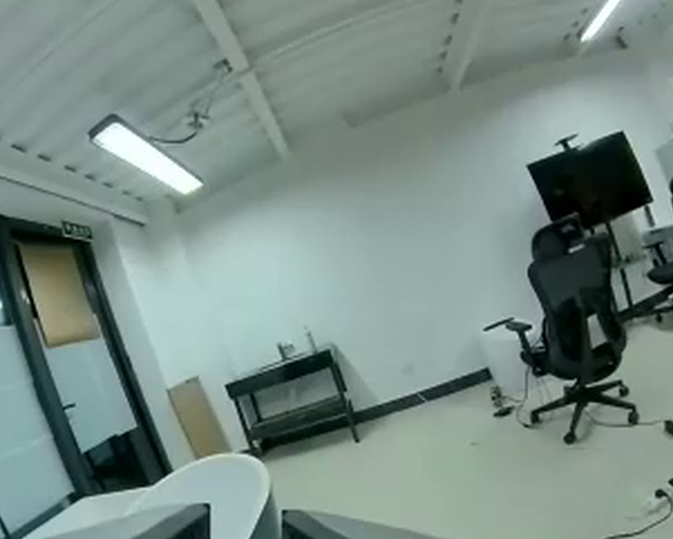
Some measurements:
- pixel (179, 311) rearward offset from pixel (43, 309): 123 centimetres
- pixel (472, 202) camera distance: 323 centimetres
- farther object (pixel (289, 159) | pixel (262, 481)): pixel (289, 159)
